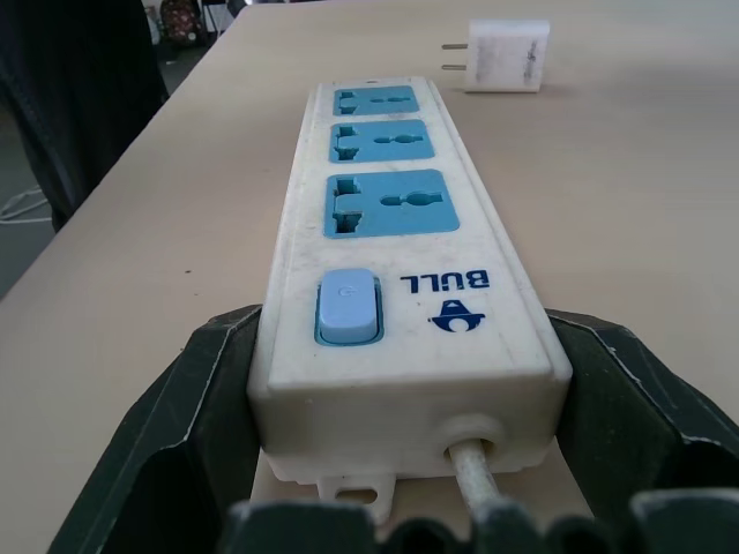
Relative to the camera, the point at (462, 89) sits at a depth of 28.7 centimetres.
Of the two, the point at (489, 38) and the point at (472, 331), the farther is the point at (489, 38).
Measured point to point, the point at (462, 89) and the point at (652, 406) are 26.4 centimetres apart.
